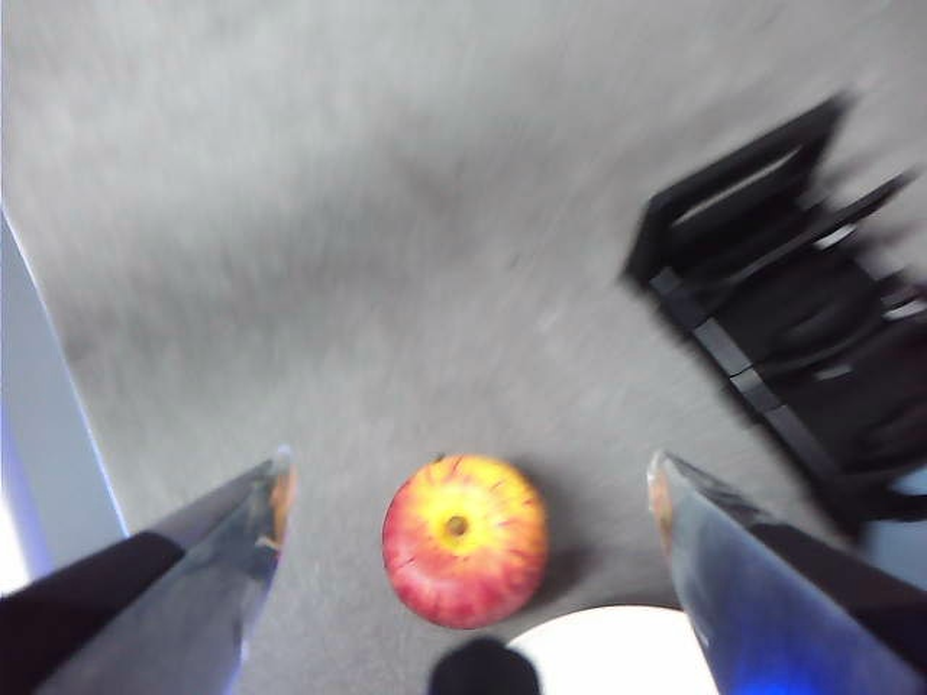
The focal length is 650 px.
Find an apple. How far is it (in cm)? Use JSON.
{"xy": [464, 539], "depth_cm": 25.4}
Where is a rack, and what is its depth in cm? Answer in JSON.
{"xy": [782, 335], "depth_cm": 32.9}
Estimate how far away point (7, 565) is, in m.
0.322
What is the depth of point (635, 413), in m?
0.337
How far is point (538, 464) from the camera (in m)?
0.329
